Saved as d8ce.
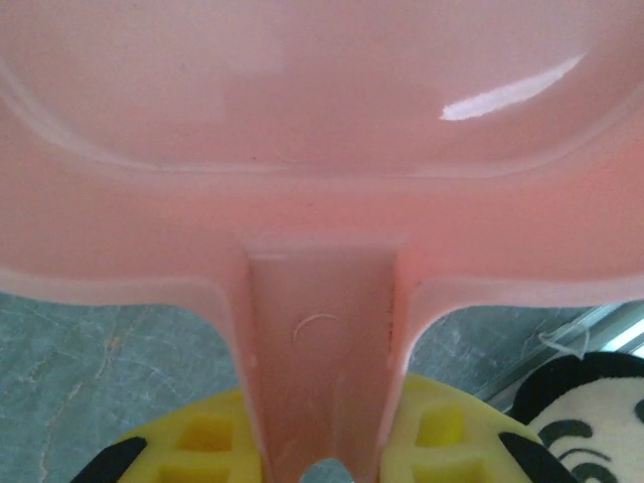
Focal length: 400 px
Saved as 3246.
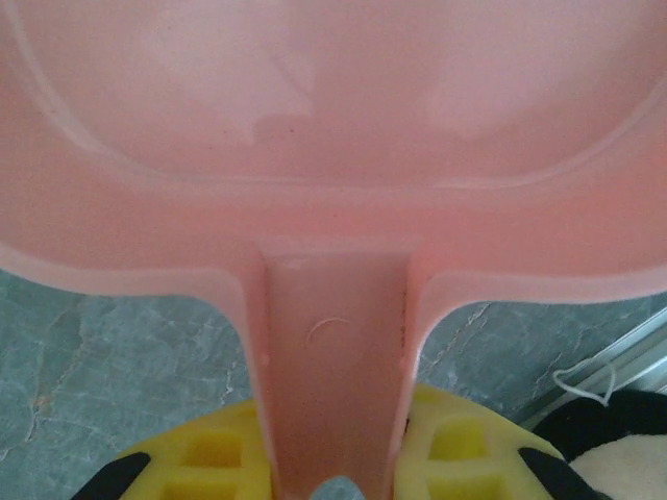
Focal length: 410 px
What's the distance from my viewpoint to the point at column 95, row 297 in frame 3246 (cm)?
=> 19.6
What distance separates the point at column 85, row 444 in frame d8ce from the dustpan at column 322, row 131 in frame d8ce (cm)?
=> 28.6
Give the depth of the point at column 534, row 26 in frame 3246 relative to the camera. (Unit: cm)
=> 6.8
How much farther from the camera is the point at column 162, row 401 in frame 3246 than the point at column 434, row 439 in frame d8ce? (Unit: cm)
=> 14.3
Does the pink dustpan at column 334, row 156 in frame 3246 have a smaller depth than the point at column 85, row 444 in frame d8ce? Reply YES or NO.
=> YES.
